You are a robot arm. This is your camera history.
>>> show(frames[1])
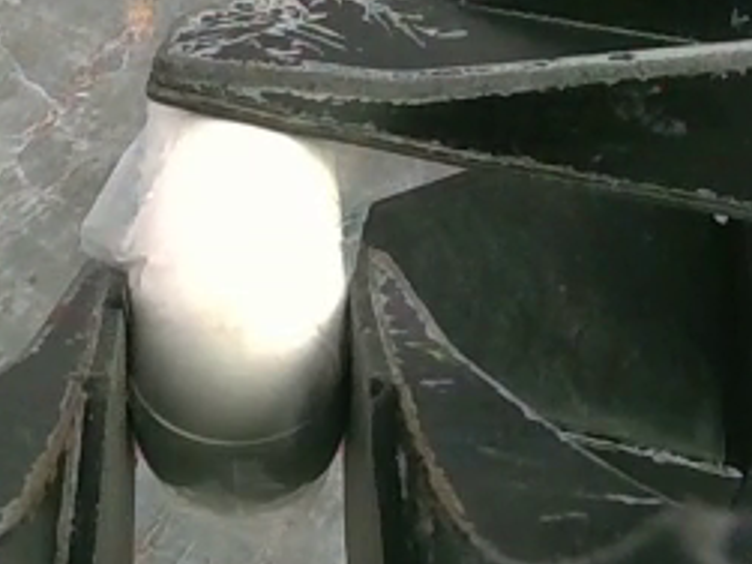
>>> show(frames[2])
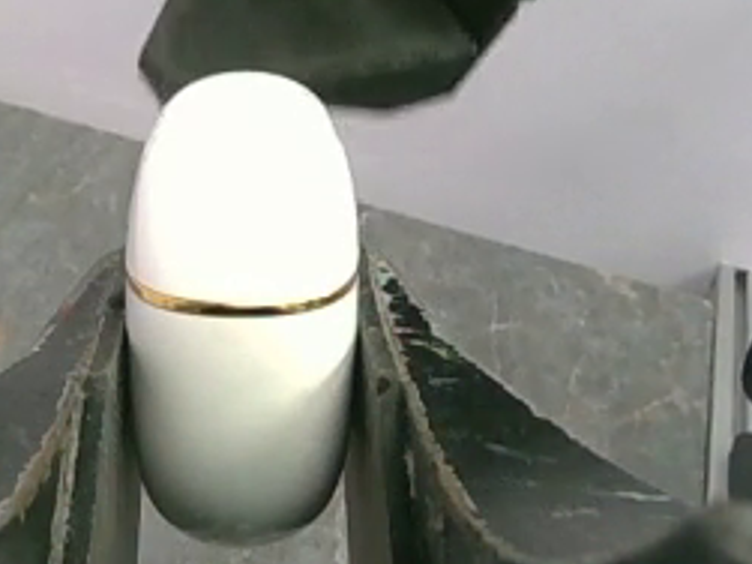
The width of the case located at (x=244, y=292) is 22 mm.
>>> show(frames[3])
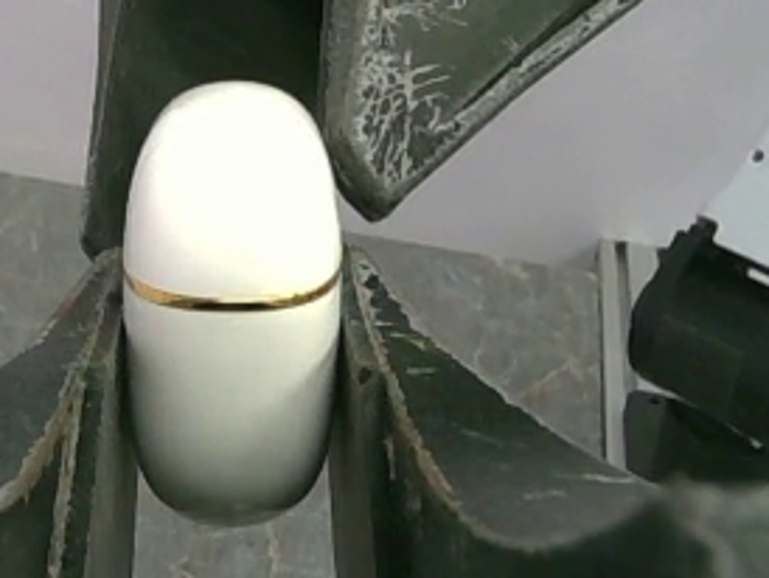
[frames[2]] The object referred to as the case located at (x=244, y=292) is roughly 46 mm long.
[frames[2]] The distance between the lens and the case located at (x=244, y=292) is 104 mm.
